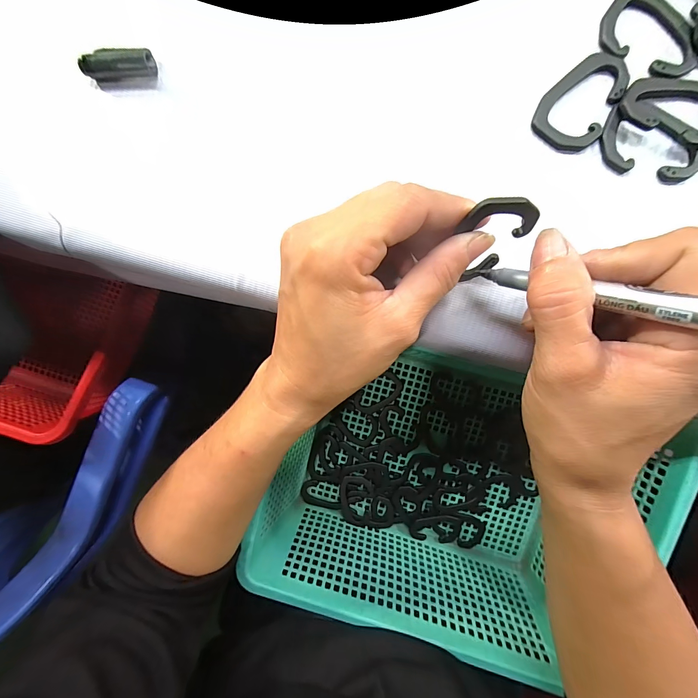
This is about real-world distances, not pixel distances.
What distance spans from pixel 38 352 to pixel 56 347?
0.074 feet

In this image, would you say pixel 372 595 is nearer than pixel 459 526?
Yes

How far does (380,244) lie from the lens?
0.393ft

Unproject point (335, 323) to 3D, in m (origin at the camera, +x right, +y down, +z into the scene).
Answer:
(-0.005, -0.010, 0.127)

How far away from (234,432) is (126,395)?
0.279m

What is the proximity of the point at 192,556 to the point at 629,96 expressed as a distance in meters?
0.351

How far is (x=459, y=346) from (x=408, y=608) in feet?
0.772

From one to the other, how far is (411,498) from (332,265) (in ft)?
0.987

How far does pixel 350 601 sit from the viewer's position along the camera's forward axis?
0.264 meters

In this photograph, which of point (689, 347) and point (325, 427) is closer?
point (689, 347)

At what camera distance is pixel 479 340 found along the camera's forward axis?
0.582ft

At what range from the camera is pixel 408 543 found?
0.331 metres

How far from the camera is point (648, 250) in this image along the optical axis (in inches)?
4.50

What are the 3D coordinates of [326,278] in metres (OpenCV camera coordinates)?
(-0.008, -0.026, 0.118)

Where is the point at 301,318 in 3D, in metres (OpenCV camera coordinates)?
(-0.019, -0.012, 0.128)

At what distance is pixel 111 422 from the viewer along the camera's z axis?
362 mm

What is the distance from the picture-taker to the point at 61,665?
0.153 metres

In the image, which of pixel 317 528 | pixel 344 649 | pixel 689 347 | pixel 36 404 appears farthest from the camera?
pixel 36 404

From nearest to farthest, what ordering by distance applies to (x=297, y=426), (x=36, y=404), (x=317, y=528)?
(x=297, y=426), (x=317, y=528), (x=36, y=404)

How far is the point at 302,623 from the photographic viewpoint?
0.846 feet

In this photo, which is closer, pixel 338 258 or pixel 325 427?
pixel 338 258

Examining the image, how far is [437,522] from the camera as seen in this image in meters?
0.340

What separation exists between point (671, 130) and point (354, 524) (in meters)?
0.377
